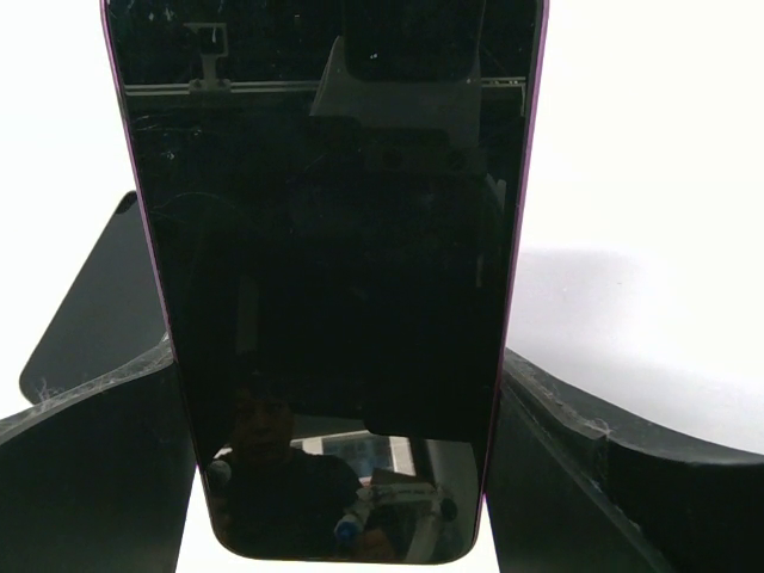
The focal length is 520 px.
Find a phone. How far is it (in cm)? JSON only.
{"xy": [328, 116], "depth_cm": 8.3}
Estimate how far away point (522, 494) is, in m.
0.102
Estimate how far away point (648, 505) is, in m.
0.061
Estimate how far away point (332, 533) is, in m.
0.121
